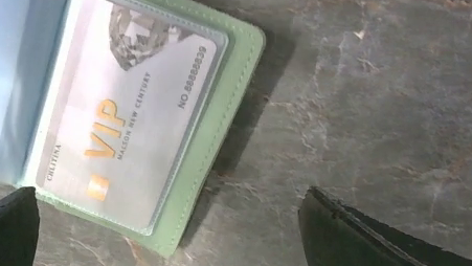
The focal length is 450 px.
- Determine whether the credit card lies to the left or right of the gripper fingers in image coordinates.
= left
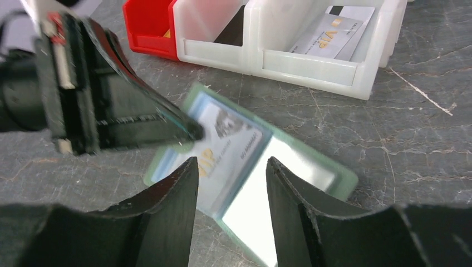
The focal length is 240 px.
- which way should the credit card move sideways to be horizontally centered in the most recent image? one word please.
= left
